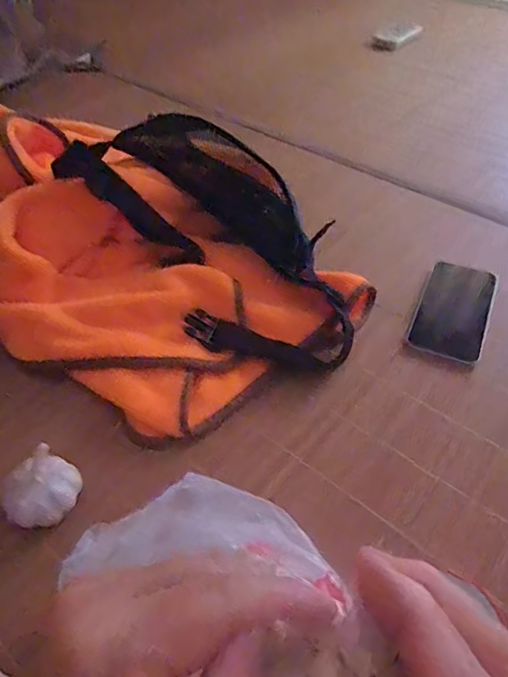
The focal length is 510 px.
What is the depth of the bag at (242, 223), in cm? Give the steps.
Edges: (131, 126), (337, 367)
Physical size across the view ≈ 34.4 cm
Size in pixels = √((337 - 131)² + (367 - 126)²) = 317 px
Depth = focal length × physical size / size in pixels = 510 × 34.4 / 317 = 55.3 cm
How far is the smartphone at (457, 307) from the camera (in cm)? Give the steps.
Edges: (464, 266), (441, 357)
Physical size across the view ≈ 10.1 cm
Size in pixels = √((464 - 441)² + (357 - 266)²) = 94 px
Depth = focal length × physical size / size in pixels = 510 × 10.1 / 94 = 54.8 cm
